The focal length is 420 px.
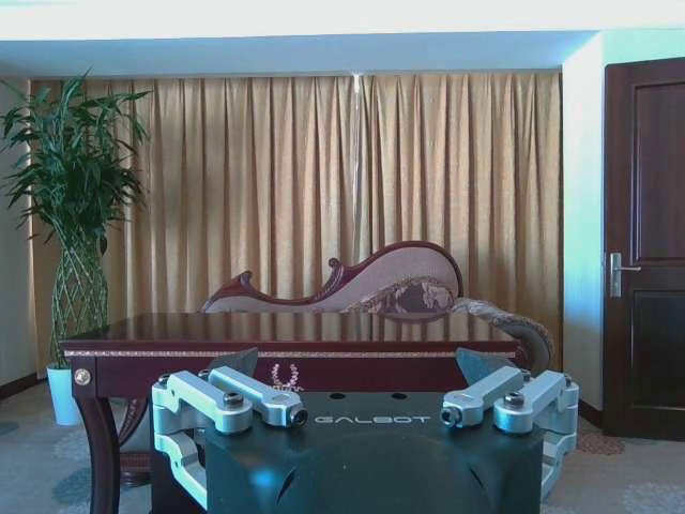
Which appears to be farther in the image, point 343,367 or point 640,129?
point 640,129

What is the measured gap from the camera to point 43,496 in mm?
1787

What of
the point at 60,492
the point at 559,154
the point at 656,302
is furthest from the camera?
the point at 559,154

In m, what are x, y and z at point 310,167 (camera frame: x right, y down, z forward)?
(-0.203, -0.699, 3.182)

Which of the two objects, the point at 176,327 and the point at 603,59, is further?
the point at 603,59

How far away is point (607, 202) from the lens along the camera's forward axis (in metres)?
2.260

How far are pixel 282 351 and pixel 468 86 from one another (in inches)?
112.88

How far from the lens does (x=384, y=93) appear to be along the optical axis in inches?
125.76

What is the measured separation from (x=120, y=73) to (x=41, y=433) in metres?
2.374

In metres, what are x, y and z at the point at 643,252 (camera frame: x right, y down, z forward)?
(1.627, -0.040, 2.206)

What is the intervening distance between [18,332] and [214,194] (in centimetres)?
177.1

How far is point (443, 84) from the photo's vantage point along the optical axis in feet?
10.458

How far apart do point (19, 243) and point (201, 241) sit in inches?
52.23

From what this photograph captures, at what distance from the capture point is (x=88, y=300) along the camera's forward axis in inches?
99.32

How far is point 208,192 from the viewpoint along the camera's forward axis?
10.553 ft

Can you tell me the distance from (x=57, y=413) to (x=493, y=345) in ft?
8.584

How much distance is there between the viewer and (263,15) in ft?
7.738

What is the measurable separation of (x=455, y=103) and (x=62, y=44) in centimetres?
263.3

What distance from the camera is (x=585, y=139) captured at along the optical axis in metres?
2.495

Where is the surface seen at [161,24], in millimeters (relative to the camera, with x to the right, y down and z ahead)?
(-1011, -1349, 2375)

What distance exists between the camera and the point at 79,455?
6.927ft

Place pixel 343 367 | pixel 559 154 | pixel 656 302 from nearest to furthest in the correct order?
pixel 343 367, pixel 656 302, pixel 559 154

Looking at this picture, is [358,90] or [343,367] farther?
[358,90]
